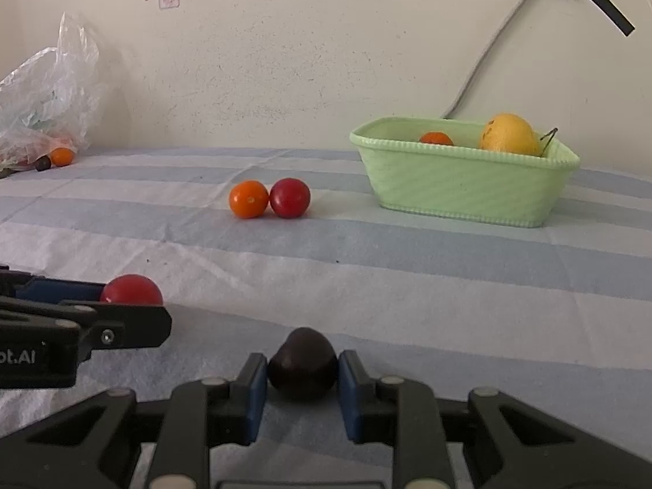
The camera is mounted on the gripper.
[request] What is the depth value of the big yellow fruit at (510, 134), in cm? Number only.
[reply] 33.0
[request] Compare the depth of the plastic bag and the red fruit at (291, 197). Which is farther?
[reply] plastic bag
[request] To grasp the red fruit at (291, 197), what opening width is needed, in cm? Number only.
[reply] 2.9
